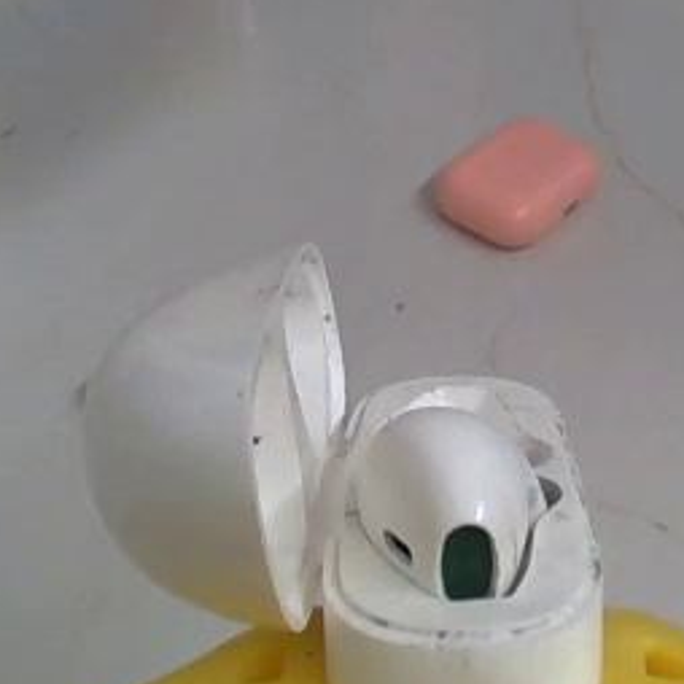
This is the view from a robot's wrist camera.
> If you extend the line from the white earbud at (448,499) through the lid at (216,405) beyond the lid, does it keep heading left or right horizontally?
Left.
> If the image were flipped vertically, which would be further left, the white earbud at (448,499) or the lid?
The lid.
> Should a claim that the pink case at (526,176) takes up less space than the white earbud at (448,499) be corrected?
Yes.
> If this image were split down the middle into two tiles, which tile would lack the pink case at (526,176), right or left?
Left.
